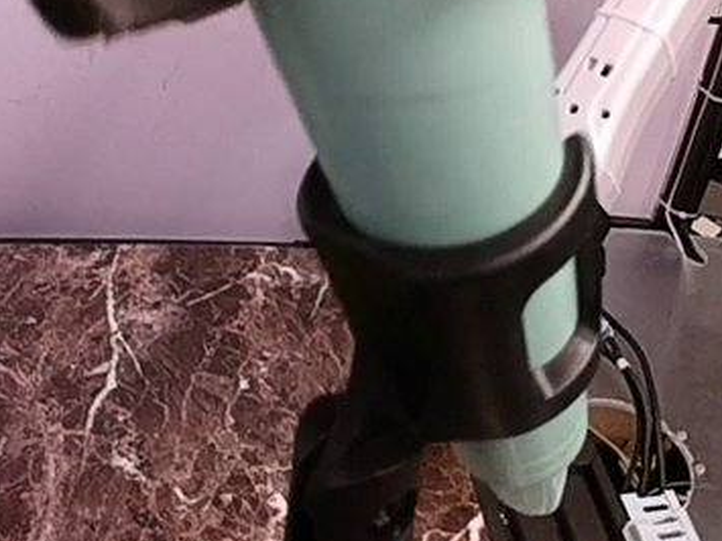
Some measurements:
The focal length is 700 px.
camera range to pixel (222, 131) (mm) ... 580
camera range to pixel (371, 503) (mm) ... 112
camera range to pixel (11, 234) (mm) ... 606
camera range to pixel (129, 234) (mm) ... 625
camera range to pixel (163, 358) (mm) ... 439
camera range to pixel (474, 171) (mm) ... 81
